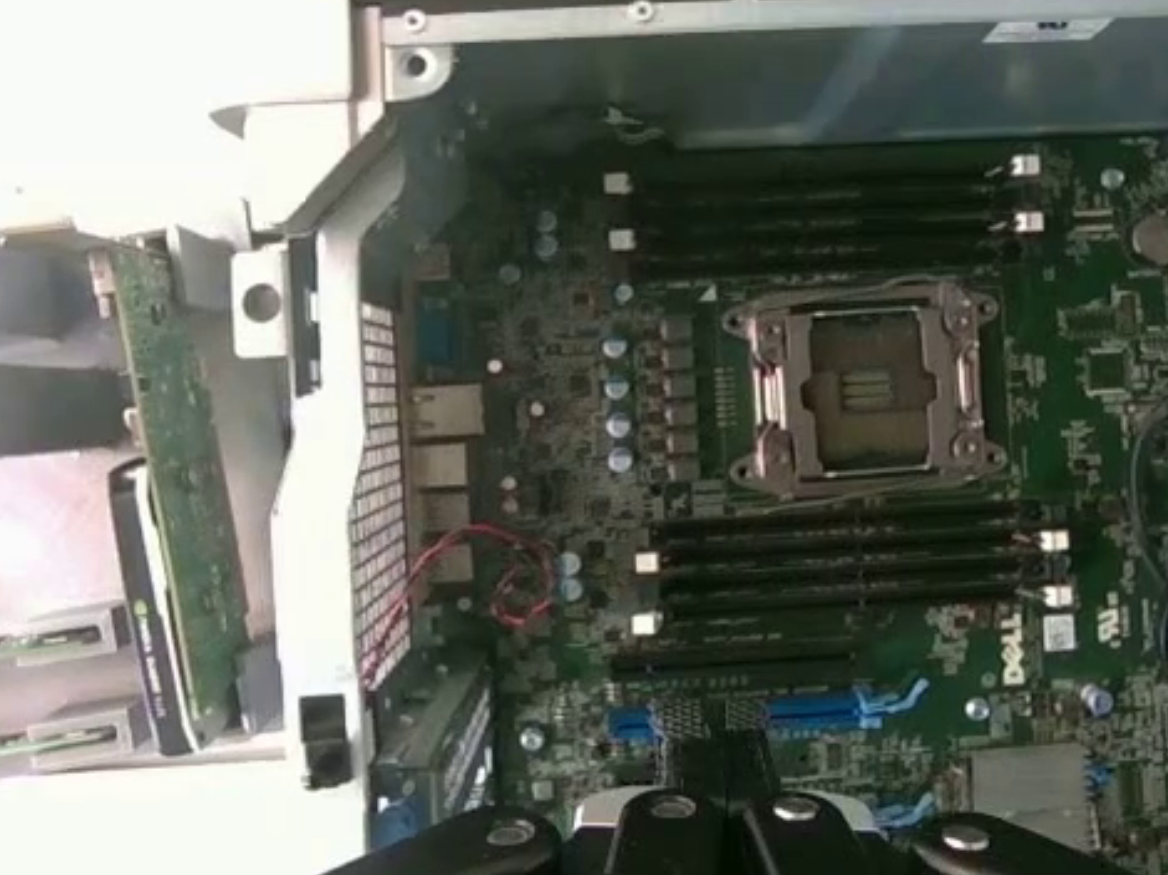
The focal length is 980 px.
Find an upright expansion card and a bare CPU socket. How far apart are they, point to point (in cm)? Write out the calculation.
Upright expansion card: pixel (180, 483), depth ≈ 31.0 cm
Bare CPU socket: pixel (866, 384), depth ≈ 35.9 cm
Difference across the image ≈ 23.0 cm
Depth difference = 35.9 − 31.0 = 4.9 cm
Total distance = √(difference across the image² + depth difference²) = √(23.0² + 4.9²) = 23.5 cm
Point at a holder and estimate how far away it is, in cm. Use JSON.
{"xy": [18, 398], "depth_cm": 31.5}
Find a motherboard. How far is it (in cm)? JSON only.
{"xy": [1112, 336], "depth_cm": 36.6}
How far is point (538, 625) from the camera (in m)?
0.36
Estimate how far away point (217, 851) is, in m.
0.37
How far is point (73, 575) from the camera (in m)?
0.36
